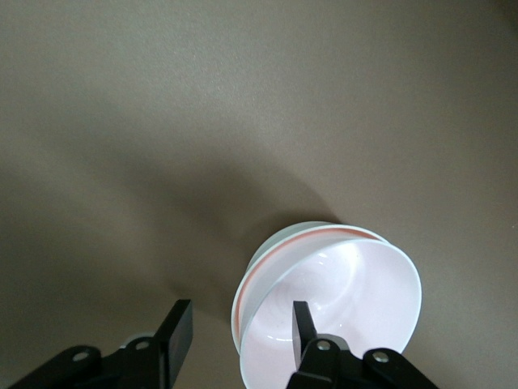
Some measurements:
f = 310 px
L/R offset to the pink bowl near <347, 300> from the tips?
72 mm right
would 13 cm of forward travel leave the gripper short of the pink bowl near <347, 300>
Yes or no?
no
